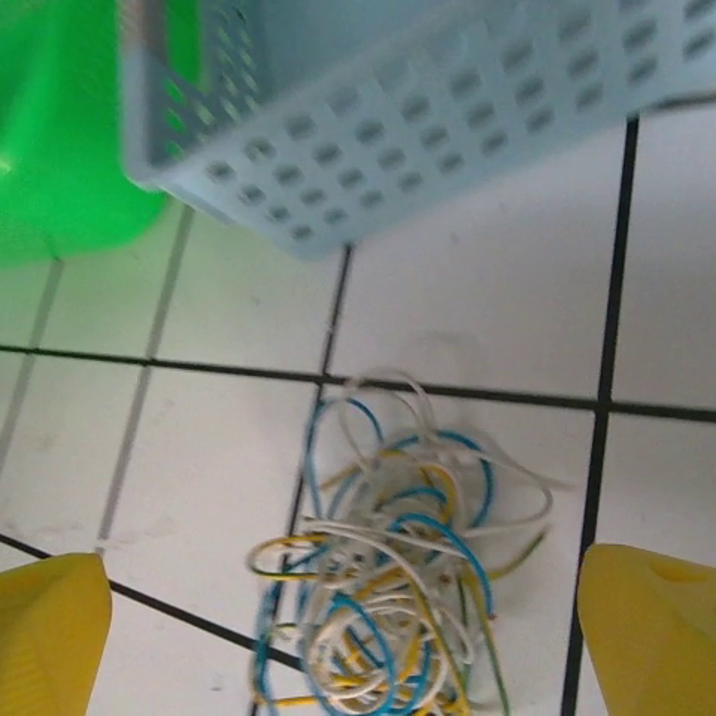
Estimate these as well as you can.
Operator: Under 20 centimeters from my fingertips to the light blue basket at (343, 115)? True or false?
Robot: true
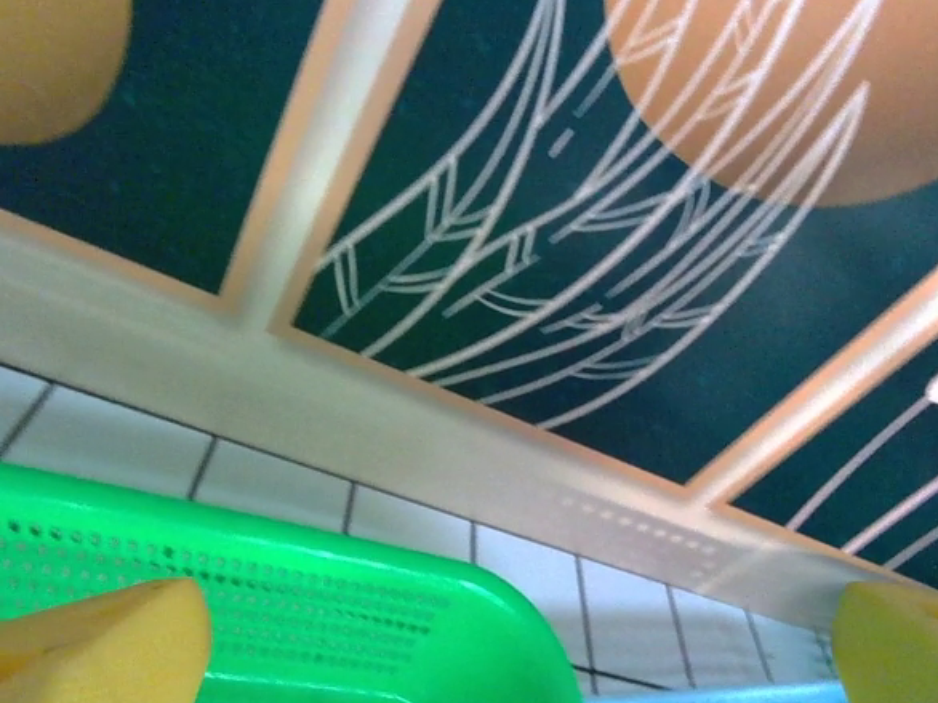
Operator: Under 10 centimeters from my fingertips to the green basket at (360, 650)? True or false?
Robot: false
